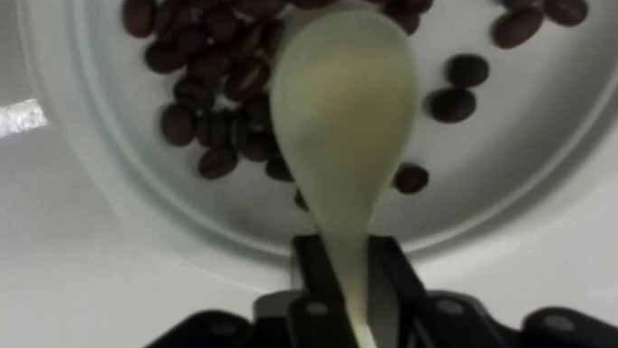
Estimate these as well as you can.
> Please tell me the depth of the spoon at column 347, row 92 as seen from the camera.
0.175 m
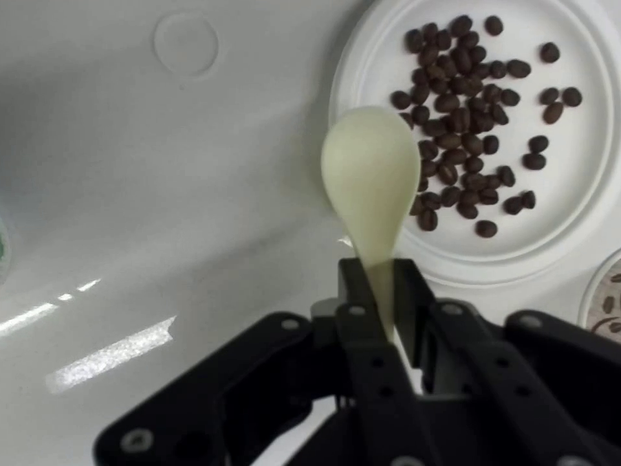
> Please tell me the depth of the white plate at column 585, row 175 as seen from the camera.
0.241 m
